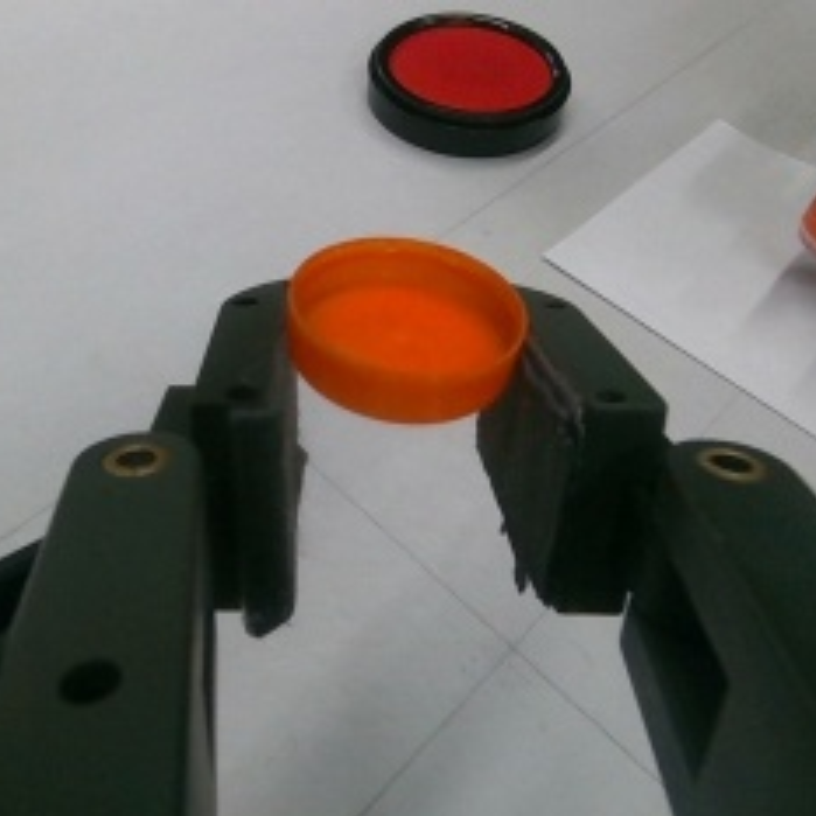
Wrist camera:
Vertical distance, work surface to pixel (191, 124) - 0 millimetres.
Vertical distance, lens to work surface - 149 millimetres.
